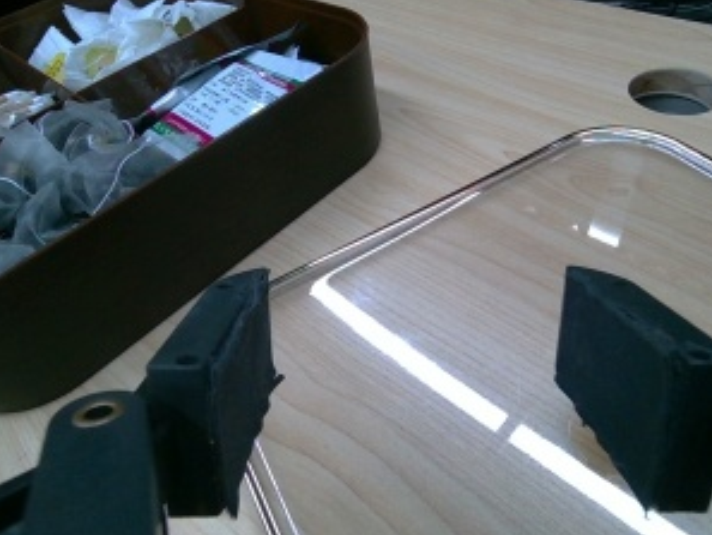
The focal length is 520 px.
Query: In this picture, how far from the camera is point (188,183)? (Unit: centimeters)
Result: roughly 21.2 cm
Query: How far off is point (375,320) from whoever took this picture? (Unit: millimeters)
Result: roughly 221 mm
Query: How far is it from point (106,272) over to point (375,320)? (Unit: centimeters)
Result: roughly 10.8 cm
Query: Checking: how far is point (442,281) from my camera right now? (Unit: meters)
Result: roughly 0.229 m
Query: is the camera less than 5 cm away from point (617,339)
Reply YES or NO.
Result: NO
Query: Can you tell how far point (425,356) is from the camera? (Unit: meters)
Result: roughly 0.205 m
